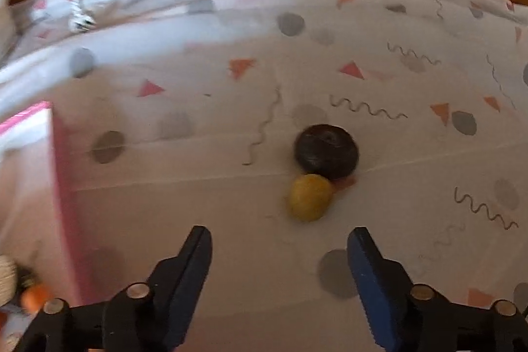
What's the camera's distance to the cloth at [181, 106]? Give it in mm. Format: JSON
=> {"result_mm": 230}
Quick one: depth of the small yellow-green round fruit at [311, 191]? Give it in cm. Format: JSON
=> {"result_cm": 17.4}
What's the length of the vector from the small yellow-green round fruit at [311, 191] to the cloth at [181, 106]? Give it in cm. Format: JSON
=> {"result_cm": 12.7}
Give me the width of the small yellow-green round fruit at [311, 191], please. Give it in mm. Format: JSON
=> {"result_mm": 24}
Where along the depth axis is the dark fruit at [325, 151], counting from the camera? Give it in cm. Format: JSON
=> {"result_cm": 19.1}
